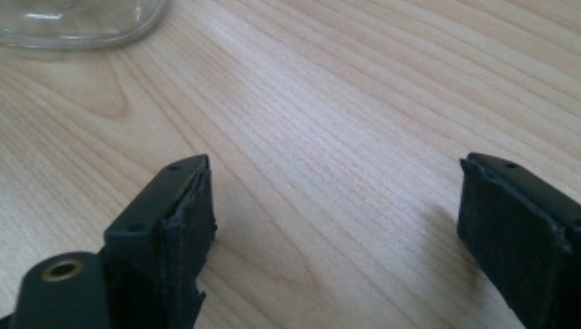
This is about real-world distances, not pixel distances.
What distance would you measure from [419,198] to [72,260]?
8.7 cm

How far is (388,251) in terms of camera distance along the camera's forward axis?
4.19 inches

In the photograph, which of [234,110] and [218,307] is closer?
[218,307]

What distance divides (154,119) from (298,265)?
2.59 inches

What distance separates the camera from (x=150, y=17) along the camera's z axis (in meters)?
0.149

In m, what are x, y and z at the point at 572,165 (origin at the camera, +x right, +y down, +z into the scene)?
(0.085, 0.000, 0.116)

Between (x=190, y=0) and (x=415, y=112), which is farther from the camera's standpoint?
(x=190, y=0)

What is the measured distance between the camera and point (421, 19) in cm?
14.7

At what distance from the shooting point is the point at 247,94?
133mm

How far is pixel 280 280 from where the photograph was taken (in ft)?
0.340

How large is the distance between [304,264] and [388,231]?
0.025 metres

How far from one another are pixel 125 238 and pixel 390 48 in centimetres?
11.3

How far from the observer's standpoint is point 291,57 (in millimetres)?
140

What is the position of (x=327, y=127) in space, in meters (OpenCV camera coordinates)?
(0.012, -0.012, 0.126)

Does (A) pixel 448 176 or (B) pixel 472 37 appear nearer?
(A) pixel 448 176

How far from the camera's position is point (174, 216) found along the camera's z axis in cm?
6.9

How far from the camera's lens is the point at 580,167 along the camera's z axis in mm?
116

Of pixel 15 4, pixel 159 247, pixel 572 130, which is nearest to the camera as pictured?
pixel 159 247

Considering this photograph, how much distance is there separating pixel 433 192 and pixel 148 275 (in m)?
0.082

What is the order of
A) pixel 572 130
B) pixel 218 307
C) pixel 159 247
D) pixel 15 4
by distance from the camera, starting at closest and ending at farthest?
pixel 159 247 → pixel 218 307 → pixel 572 130 → pixel 15 4

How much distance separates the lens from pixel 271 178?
0.118 metres

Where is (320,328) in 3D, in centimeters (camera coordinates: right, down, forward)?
(0.7, 4.0, 9.8)
